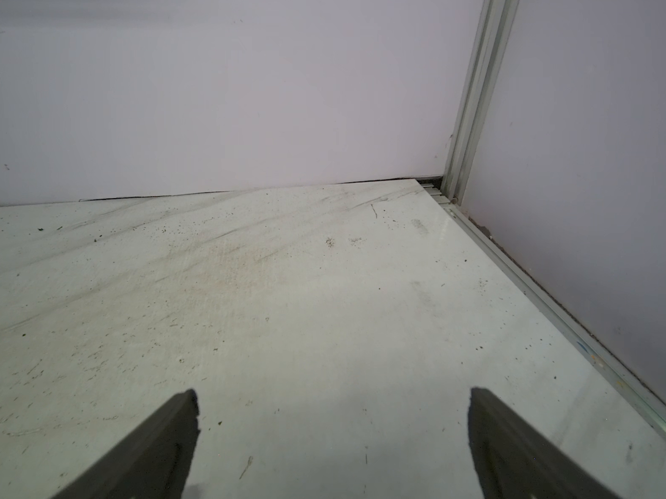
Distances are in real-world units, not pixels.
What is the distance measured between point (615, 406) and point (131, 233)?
494 mm

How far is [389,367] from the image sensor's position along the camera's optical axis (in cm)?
22.8

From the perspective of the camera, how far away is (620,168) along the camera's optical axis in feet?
0.876

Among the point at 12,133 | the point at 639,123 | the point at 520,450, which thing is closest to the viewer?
the point at 520,450

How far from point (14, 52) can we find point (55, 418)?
14.78 inches

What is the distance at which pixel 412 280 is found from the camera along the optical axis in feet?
1.005

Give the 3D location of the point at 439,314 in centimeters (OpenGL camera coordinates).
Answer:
(10.0, -5.7, -27.2)

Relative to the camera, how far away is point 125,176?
1.323 feet

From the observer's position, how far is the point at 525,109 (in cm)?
36.0

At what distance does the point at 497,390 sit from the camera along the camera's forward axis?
21.7 cm

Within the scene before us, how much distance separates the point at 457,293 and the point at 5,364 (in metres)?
0.391

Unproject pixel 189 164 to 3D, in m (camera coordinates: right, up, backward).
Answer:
(-0.212, 0.117, -0.413)

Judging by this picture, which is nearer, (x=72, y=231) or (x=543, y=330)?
(x=543, y=330)

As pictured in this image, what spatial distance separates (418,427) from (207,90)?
1.366ft

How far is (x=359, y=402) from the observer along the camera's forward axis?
8.15 inches

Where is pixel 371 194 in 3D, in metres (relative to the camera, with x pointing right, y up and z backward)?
(0.061, 0.081, -0.454)

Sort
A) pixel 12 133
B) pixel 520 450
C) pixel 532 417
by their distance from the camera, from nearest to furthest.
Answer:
1. pixel 520 450
2. pixel 532 417
3. pixel 12 133

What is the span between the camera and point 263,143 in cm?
42.1

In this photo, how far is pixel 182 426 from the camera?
90mm

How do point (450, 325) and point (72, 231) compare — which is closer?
point (450, 325)

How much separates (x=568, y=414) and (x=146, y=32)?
0.530 metres

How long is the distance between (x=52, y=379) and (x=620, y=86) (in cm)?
52.7
